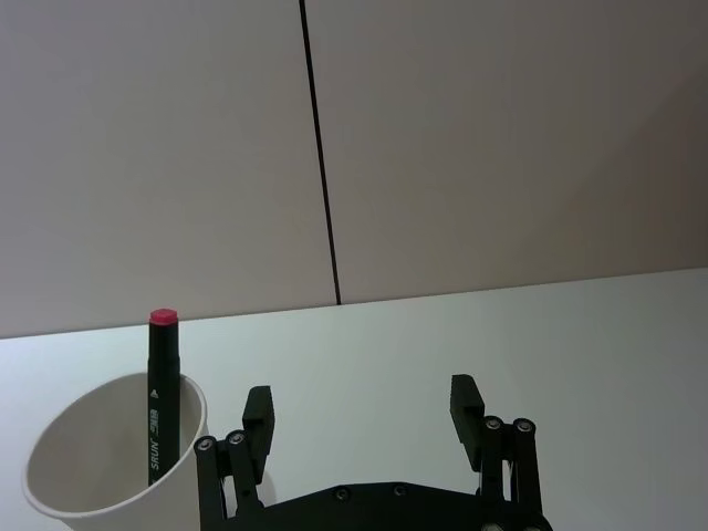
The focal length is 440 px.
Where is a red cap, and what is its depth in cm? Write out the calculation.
Pixel: (164, 316)
Edge pixels: (149, 317), (177, 317)
Apparent size = 177 - 149 = 28 px
Real size: about 1.3 cm
Distance = focal length * real size / apparent size = 440 * 1.3 / 28 = 20.4 cm
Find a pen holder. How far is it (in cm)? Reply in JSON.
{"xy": [66, 454], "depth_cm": 23.8}
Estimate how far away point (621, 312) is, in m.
0.446
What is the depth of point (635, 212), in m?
0.433
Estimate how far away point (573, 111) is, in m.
0.376
